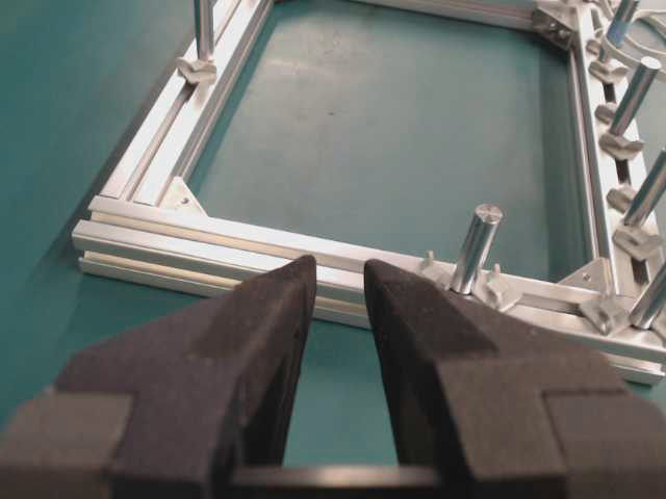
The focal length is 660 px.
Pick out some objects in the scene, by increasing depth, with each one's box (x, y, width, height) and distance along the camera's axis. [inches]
1. metal rod: [451, 204, 52, 90], 11.7 in
2. metal rod: [630, 265, 36, 65], 12.1 in
3. metal clip: [580, 294, 50, 42], 12.5 in
4. metal clip: [472, 264, 50, 48], 12.7 in
5. metal clip: [419, 251, 32, 38], 13.0 in
6. metal rod: [623, 149, 43, 78], 13.3 in
7. silver aluminum frame: [73, 0, 593, 385], 13.5 in
8. metal clip: [613, 225, 50, 36], 14.0 in
9. metal clip: [607, 184, 29, 29], 14.8 in
10. metal rod: [609, 56, 53, 79], 15.0 in
11. metal clip: [599, 132, 45, 29], 16.0 in
12. metal rod: [194, 0, 20, 61], 16.7 in

